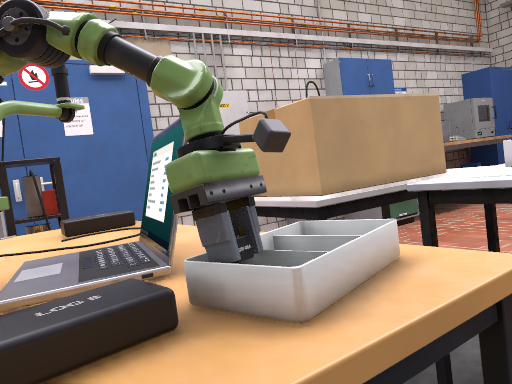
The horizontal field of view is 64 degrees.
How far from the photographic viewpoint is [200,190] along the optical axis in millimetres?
395

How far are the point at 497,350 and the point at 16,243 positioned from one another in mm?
1329

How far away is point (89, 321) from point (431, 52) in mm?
6842

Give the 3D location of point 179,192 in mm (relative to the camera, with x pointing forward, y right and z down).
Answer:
(415, -77, 1)

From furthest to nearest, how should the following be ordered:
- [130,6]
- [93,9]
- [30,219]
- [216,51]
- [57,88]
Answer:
1. [216,51]
2. [130,6]
3. [93,9]
4. [30,219]
5. [57,88]

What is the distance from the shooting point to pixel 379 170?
1.371 meters

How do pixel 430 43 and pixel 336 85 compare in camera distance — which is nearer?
pixel 336 85

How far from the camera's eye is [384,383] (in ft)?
1.129

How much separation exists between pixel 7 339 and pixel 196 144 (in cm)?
22.7

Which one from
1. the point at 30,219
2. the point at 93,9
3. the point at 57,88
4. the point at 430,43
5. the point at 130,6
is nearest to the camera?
the point at 57,88

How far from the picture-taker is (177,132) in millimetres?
640

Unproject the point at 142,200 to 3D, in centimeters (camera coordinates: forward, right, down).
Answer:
(389.0, -107.4, 8.0)

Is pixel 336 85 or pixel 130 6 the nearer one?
pixel 130 6

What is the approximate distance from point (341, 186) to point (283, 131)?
955 mm

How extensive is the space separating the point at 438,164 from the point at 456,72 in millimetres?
5826

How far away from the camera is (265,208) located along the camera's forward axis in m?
1.412

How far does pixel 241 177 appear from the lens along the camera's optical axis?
1.441ft

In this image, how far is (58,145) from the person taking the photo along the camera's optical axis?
3.529 m

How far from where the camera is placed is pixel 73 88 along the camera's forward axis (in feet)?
11.807

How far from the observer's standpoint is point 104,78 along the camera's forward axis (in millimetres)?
3734

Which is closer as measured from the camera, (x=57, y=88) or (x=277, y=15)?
(x=57, y=88)

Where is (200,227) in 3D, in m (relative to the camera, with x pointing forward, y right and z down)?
(0.430, -0.058, 0.037)

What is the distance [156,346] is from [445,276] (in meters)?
0.296
